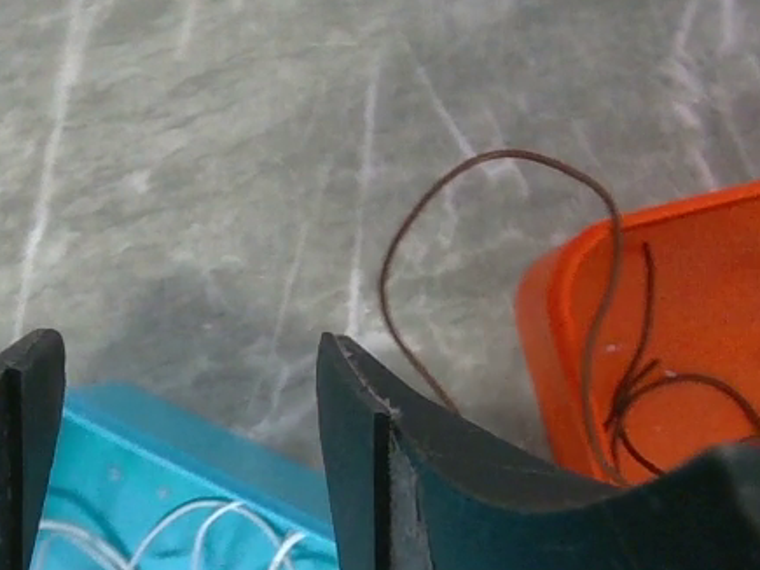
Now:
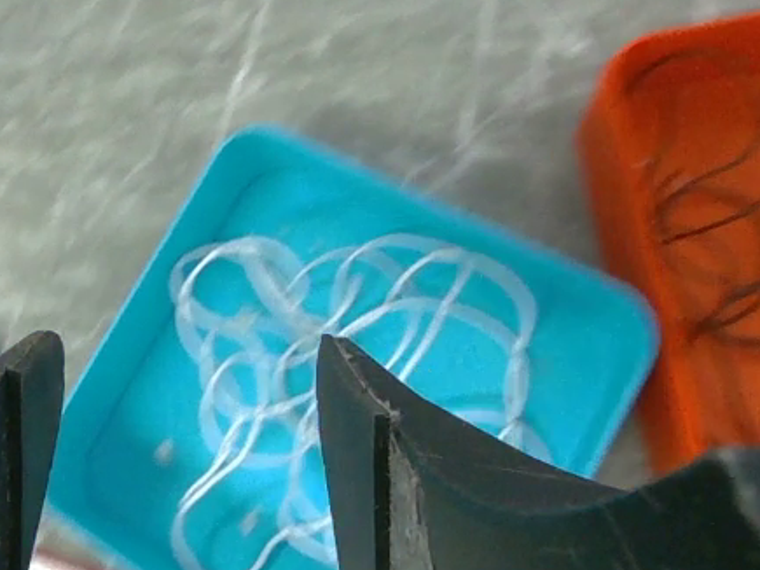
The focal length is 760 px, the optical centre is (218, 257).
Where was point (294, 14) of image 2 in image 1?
[99, 138]
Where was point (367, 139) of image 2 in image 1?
[217, 326]
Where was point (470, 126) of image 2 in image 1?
[360, 301]
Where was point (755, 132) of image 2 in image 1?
[759, 295]
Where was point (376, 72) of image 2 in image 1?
[220, 223]
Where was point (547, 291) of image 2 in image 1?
out of view
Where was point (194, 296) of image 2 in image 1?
out of view
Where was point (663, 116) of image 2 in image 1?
[626, 276]
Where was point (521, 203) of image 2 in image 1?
hidden
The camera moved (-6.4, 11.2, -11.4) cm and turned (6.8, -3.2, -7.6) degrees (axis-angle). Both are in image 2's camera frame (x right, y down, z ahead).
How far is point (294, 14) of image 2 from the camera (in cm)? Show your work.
In image 1: (99, 138)
Lens distortion: small
Without the rotation = (99, 138) rotated by (-6.8, 3.2, 7.6) degrees = (154, 218)
Shift in y = 218 − 14 = 204 px
Pixels from centre = 218 − 257 = -39 px
Depth = (focal length × move down − pixels from centre × move ahead) / shift = (760 × 11.2 − (-39) × (-11.4)) / 204 = (8512 − 444.6) / 204 = 8067.4 / 204 = 39.5 cm
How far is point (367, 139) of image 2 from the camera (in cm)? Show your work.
In image 1: (217, 326)
Lens distortion: small
Without the rotation = (217, 326) rotated by (-6.8, 3.2, 7.6) degrees = (244, 420)
Shift in y = 420 − 139 = 281 px
Pixels from centre = 420 − 257 = 163 px
Depth = (focal length × move down − pixels from centre × move ahead) / shift = (760 × 11.2 − 163 × (-11.4)) / 281 = (8512 − (-1858.2)) / 281 = 10370.2 / 281 = 36.9 cm
